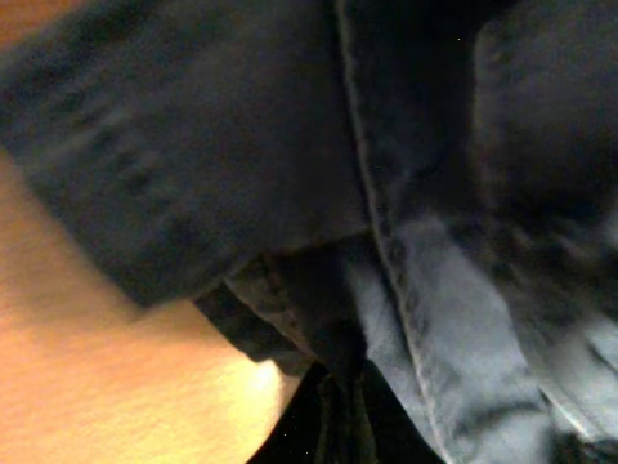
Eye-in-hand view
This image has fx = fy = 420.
How far away does the surface at [415, 70] sit from the point where this was shot?
7.8cm.
Depth reading at the surface at [180, 161]?
It's roughly 7.6cm from the lens.
Quick one: depth of the surface at [446, 391]?
It's roughly 10.5cm from the lens.
Distance of the surface at [198, 157] from the lens?
I'd estimate 7.7cm.
What distance is the surface at [412, 65] from the camera at?
The surface at [412, 65] sits about 7.7cm away.
What distance separates the surface at [534, 253] from the camera?
Roughly 9.6cm from the viewpoint.
